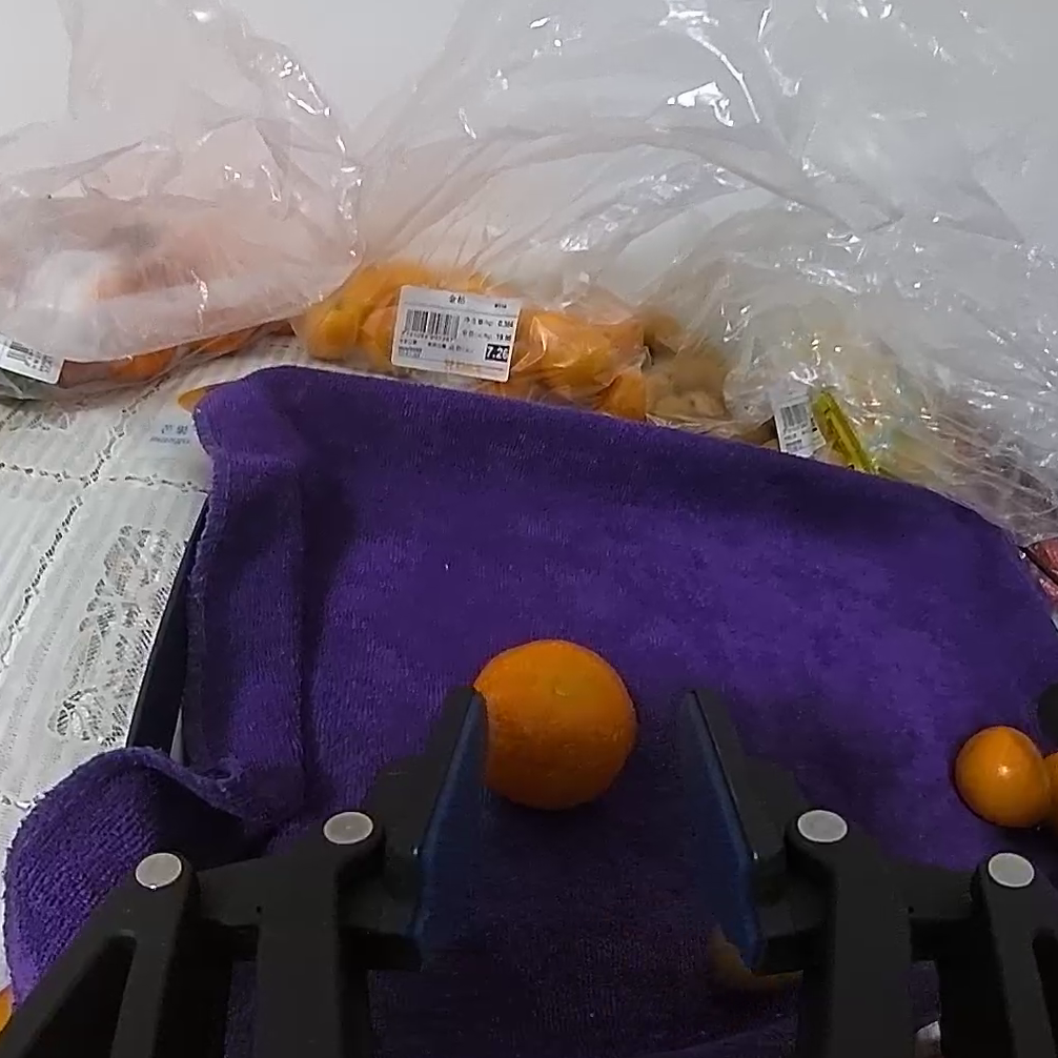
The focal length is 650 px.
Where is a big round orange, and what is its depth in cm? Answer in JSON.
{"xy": [562, 714], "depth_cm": 13.9}
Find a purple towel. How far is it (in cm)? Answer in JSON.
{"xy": [392, 534], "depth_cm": 20.3}
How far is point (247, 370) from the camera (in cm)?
24.9
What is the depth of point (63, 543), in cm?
15.7
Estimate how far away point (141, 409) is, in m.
0.209
